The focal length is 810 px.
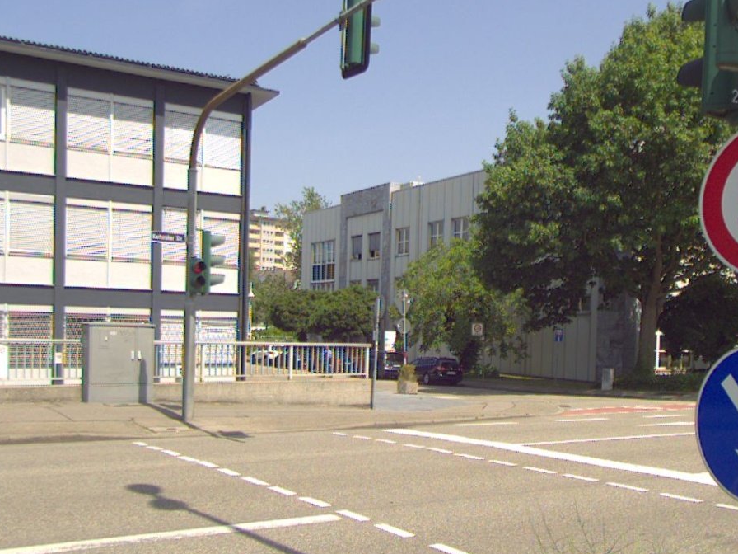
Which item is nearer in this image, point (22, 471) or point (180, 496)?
point (180, 496)

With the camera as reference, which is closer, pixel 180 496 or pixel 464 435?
pixel 180 496

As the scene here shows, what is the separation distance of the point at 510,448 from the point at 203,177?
2097 centimetres

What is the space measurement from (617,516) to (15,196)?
24732 mm

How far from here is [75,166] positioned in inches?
1105

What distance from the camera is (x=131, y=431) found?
13139 millimetres

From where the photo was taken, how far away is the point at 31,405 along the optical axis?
14916 mm

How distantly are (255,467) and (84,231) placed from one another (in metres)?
20.9

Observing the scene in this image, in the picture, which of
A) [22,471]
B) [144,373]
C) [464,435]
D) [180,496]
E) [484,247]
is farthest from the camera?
[484,247]

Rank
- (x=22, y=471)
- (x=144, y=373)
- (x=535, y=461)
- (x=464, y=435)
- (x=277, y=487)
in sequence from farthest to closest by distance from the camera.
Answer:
(x=144, y=373)
(x=464, y=435)
(x=535, y=461)
(x=22, y=471)
(x=277, y=487)

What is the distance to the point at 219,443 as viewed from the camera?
11.7 meters

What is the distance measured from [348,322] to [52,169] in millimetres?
37708

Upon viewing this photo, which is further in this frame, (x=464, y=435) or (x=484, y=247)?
(x=484, y=247)

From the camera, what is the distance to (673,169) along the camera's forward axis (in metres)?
3.20

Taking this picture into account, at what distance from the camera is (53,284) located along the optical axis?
27.5 m

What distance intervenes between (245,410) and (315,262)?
61392 millimetres

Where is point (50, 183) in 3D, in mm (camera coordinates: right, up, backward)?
(-10575, 2947, -27567)

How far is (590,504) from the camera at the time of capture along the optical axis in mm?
7663

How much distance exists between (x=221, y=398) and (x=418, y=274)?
29.8 metres

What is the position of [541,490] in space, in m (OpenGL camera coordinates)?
(1.82, -2.16, -8.34)

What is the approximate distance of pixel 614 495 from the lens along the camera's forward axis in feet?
26.3

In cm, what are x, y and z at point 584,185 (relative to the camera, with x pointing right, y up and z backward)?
(804, 322, -3054)

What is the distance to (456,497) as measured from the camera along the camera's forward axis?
25.3 feet
